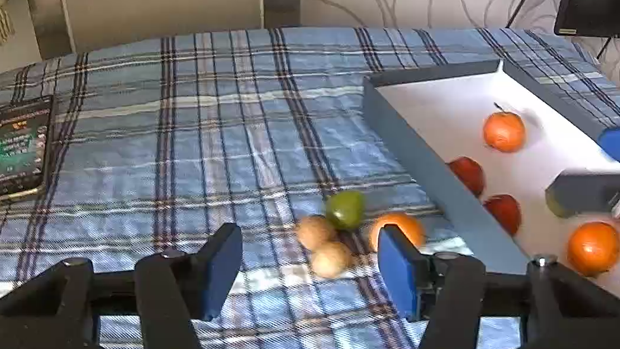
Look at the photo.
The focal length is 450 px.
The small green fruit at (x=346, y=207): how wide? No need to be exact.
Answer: Approx. 25 mm
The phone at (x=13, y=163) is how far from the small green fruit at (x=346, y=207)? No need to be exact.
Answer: Approx. 292 mm
